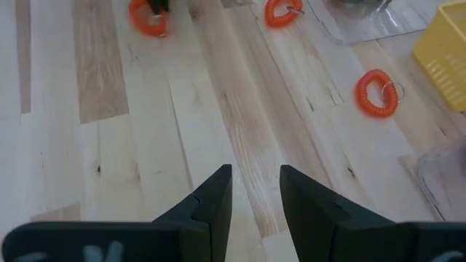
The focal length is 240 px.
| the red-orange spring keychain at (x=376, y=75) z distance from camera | 10.3 inches |
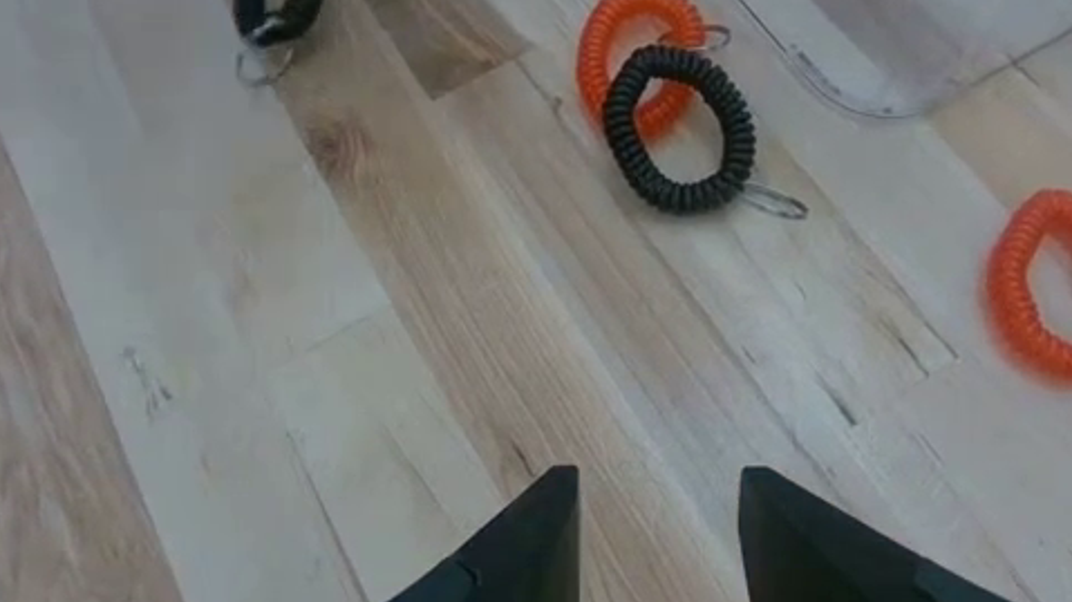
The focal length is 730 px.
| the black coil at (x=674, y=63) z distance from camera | 8.8 inches |
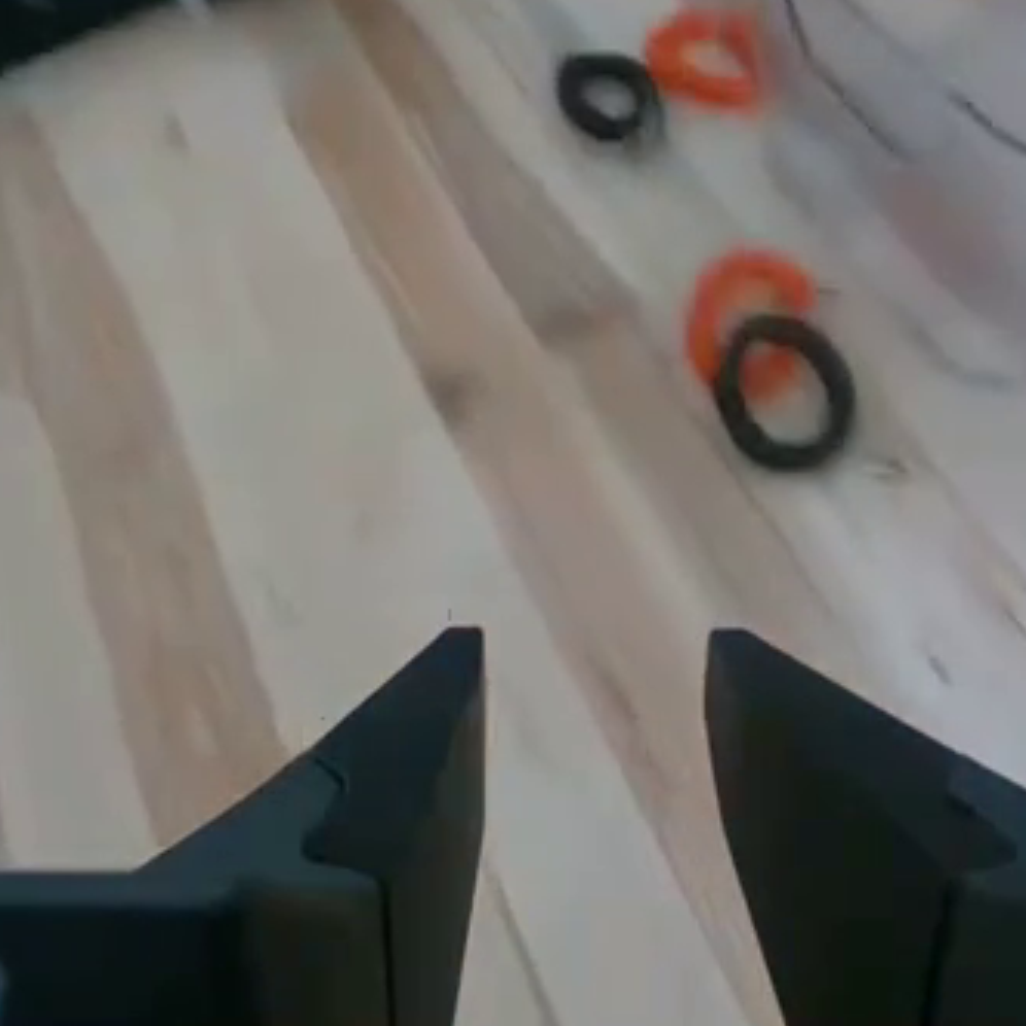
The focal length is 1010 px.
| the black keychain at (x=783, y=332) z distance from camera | 12.7 inches |
